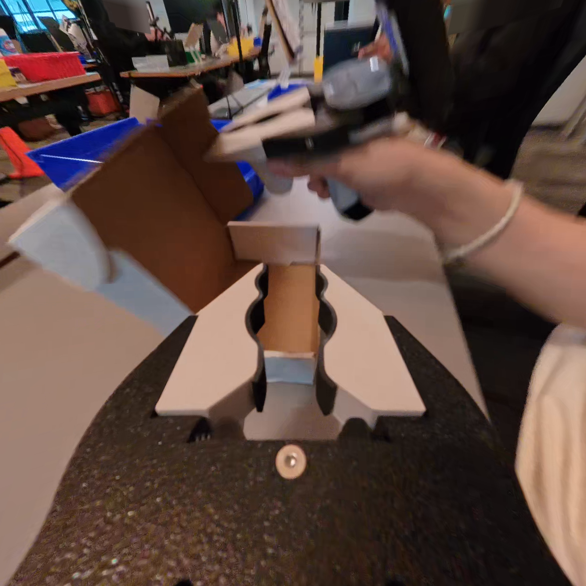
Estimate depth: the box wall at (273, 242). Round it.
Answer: 29 centimeters
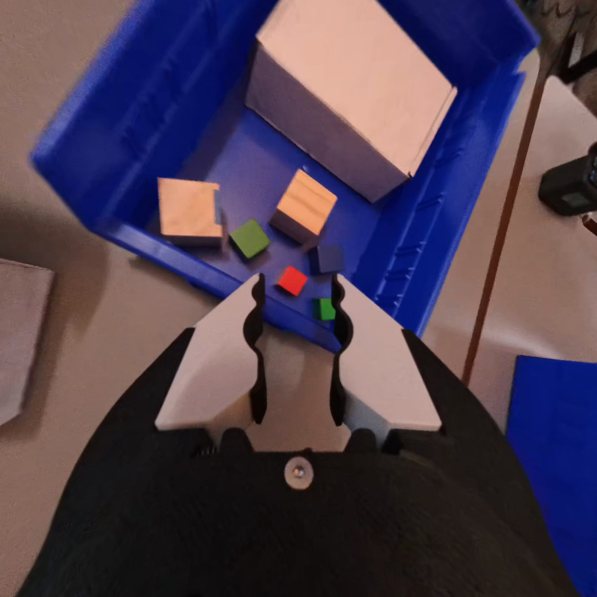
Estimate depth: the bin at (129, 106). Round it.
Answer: 13 centimeters
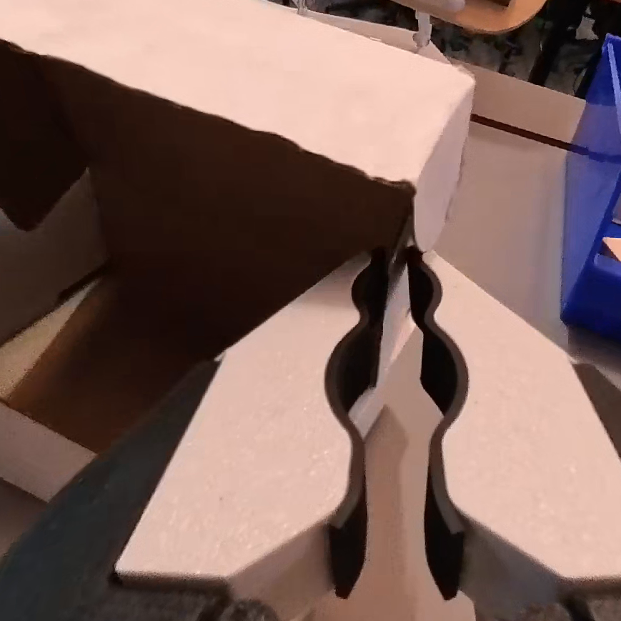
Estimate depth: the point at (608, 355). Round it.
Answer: 30 centimeters
